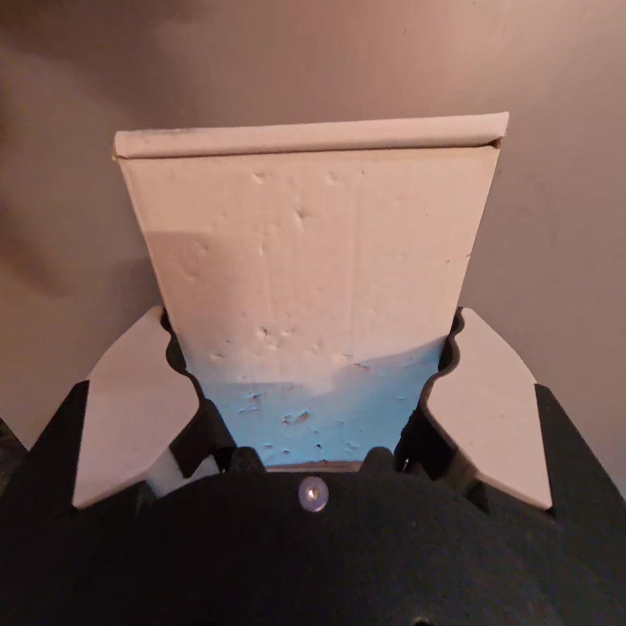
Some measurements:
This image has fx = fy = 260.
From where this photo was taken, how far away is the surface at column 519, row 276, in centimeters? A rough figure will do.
The depth is 15 centimeters.
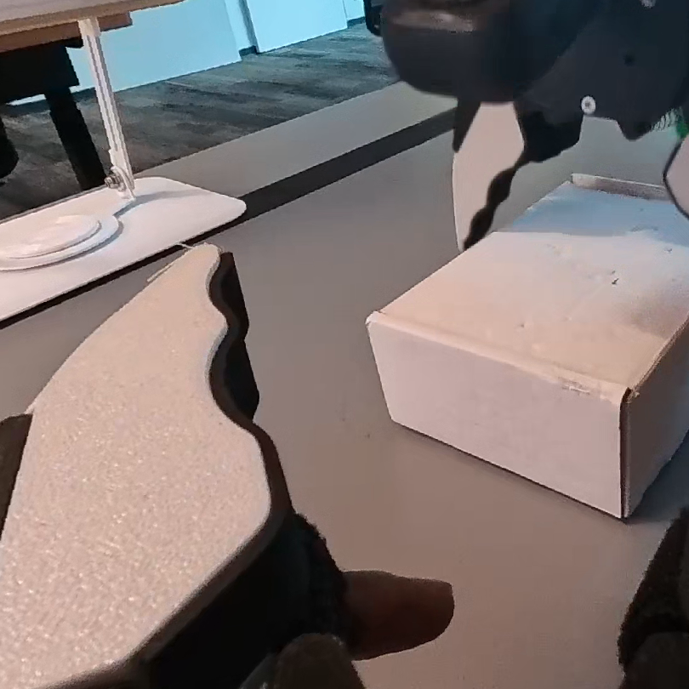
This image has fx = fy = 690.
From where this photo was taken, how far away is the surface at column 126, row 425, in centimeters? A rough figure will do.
The depth is 9 centimeters.
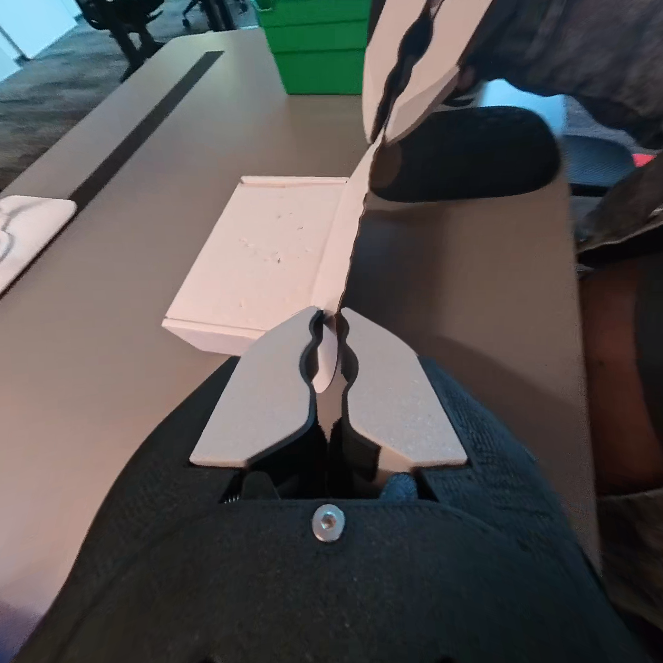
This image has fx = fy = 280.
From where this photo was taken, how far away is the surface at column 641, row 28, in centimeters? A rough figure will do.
The depth is 23 centimeters.
